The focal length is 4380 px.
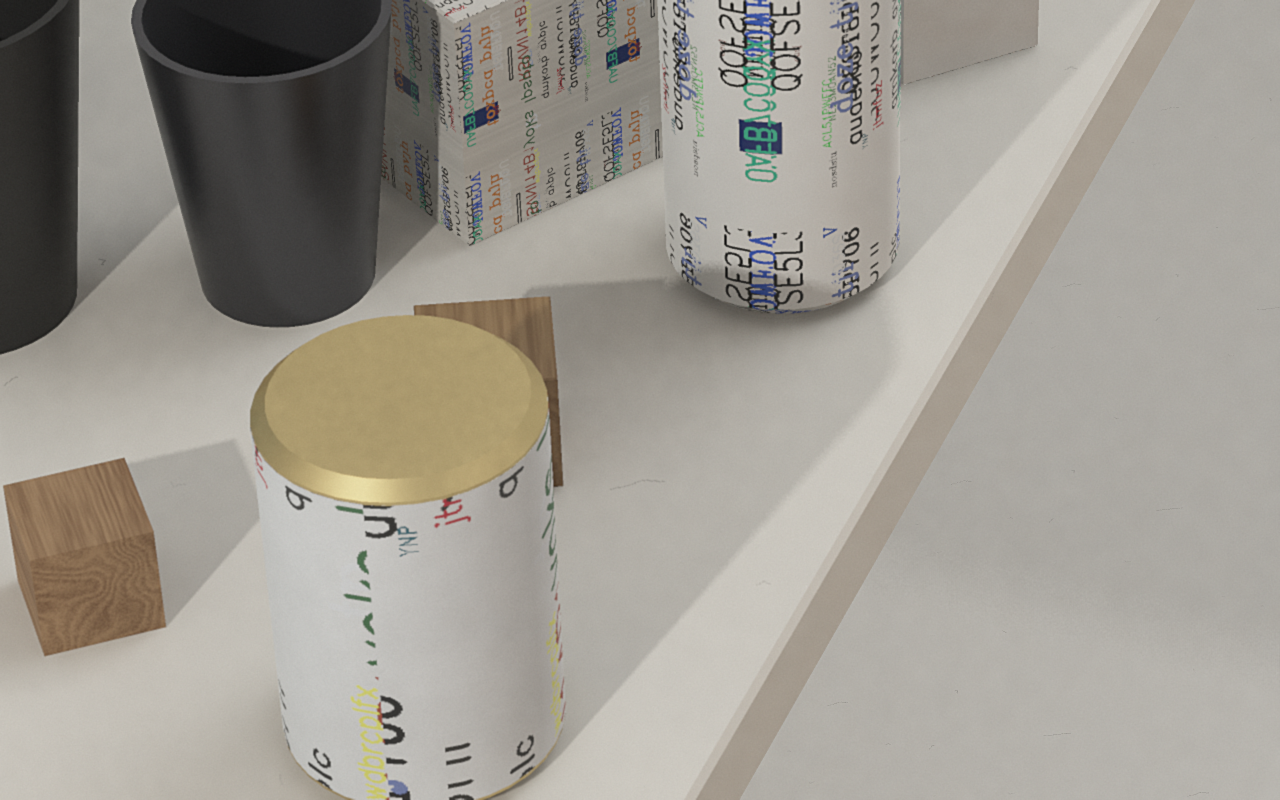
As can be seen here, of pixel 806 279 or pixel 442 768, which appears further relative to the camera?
pixel 806 279

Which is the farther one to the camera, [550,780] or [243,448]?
[243,448]

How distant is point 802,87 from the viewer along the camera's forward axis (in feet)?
4.04

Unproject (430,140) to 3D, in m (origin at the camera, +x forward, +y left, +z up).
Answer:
(1.310, 0.063, 0.078)

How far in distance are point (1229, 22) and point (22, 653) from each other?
205.8cm

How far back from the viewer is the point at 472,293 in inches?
51.18

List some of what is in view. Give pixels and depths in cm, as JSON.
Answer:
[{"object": "cup", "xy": [273, 146], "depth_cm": 124.0}, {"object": "can", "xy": [411, 559], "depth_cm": 106.7}]

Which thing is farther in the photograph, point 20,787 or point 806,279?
point 806,279

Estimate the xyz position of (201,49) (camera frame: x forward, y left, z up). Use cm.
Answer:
(128.7, 12.9, 10.3)

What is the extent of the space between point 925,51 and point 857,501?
0.21m

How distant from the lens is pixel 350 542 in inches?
41.97

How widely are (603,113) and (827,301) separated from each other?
0.325 feet

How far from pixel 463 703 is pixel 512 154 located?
0.26 meters

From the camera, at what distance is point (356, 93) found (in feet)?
4.08

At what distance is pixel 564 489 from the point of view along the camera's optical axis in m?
1.23

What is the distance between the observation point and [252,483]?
1233mm

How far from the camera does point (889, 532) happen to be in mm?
1248

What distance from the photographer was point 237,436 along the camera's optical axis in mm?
1250
